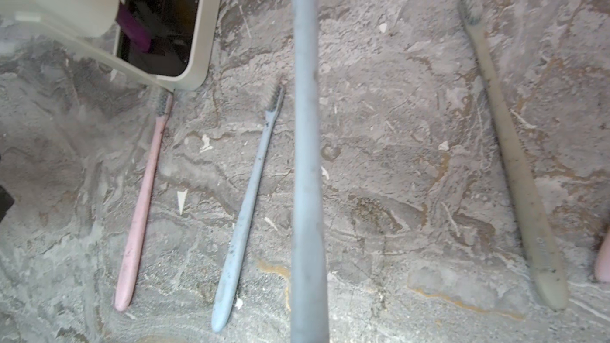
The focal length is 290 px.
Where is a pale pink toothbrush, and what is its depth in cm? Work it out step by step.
Position in the image: (127, 279)
Endpoints: (120, 311), (165, 90)
Apparent span = √((165 − 120)² + (311 − 90)²) = 226 px
Real span ≈ 18.9 cm
Distance = focal length × real span / apparent span = 290 × 18.9 / 226 = 24.3 cm
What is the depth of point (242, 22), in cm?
23.5
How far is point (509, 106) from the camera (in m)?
0.182
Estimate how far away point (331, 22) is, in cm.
21.4
